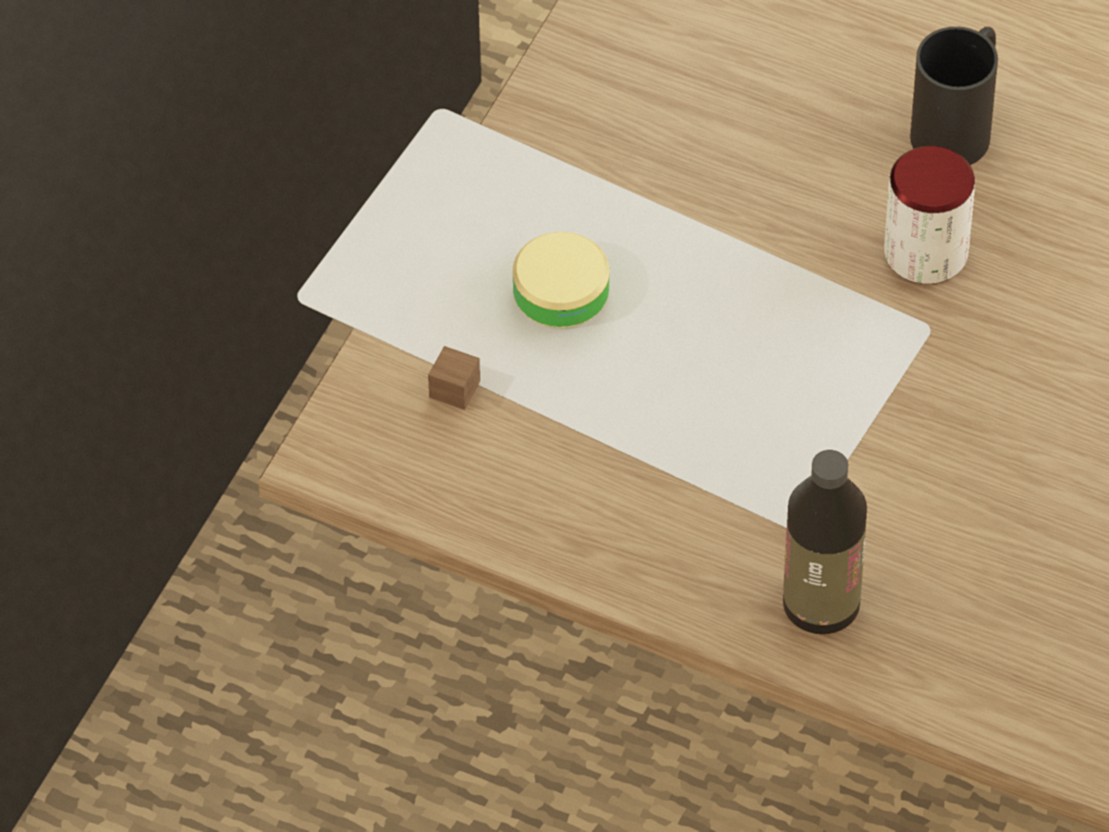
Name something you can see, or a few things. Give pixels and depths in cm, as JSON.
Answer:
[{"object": "can", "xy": [929, 214], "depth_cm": 421.5}, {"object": "block", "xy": [454, 377], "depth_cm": 420.5}]

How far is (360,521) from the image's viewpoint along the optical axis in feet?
13.669

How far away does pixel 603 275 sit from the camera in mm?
4266

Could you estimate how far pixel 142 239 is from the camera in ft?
15.573

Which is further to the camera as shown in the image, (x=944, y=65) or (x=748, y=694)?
(x=748, y=694)

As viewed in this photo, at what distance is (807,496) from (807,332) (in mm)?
334

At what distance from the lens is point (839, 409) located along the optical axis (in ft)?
13.857

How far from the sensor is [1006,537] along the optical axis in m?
4.146

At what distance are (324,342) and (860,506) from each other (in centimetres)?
147.6

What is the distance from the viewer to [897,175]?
4232 millimetres

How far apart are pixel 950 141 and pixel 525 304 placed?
0.412m

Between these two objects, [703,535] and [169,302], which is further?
[169,302]

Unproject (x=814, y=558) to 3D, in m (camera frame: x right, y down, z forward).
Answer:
(0.213, 0.117, 4.001)

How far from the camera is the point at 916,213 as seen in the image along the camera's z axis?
421.8 centimetres

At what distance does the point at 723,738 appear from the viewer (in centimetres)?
506.2

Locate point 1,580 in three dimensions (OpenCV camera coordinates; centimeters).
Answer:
(-53.5, 15.9, 472.1)

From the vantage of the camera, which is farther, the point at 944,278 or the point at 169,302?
the point at 169,302

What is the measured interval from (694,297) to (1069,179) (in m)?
0.361
